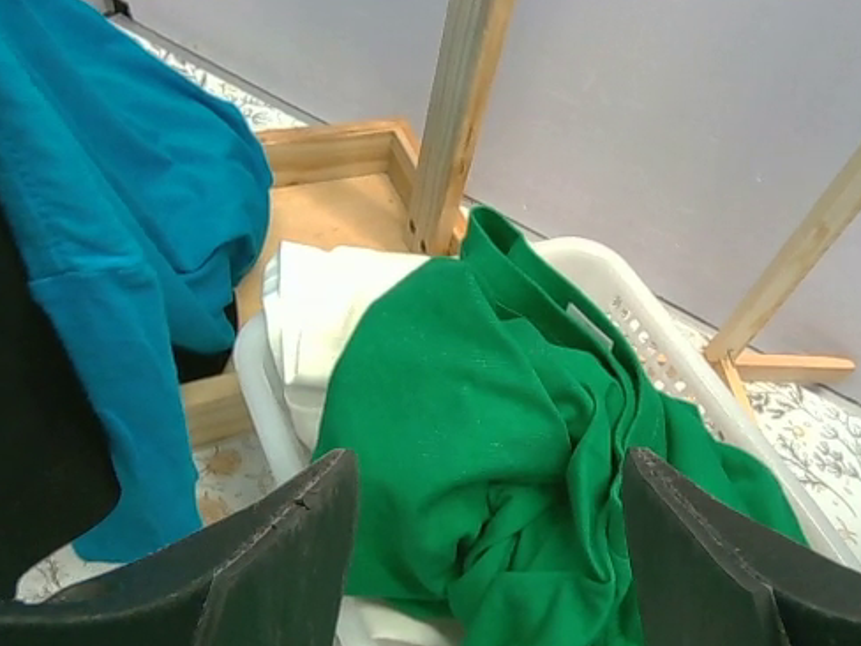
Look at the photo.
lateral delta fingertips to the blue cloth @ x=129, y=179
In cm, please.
Left: 20.7 cm
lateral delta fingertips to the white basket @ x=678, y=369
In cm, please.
Right: 11.5 cm
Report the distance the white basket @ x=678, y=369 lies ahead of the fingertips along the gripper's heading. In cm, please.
Approximately 20.4 cm
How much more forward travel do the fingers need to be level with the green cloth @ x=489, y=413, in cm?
Approximately 7.7 cm
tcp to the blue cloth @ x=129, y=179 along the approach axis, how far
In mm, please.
Approximately 253 mm
